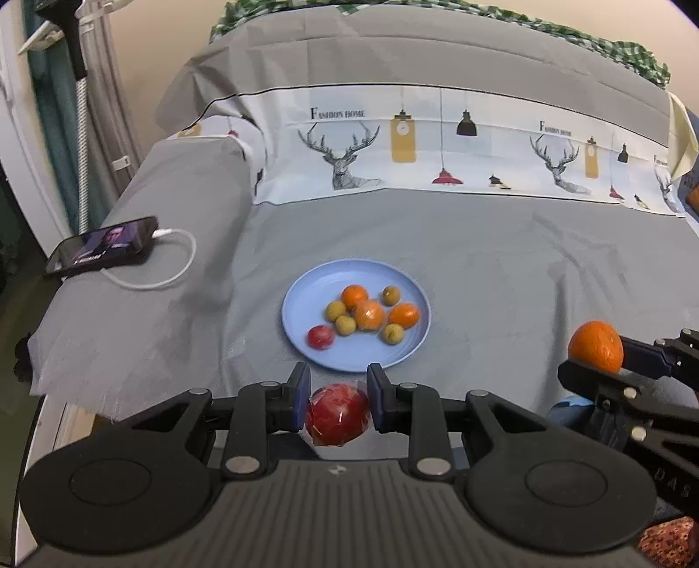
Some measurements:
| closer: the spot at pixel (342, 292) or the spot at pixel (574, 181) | The spot at pixel (342, 292). |
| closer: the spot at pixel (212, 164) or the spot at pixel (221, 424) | The spot at pixel (221, 424). |
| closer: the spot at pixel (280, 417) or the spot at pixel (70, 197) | The spot at pixel (280, 417). |
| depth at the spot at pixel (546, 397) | 13.5 inches. |
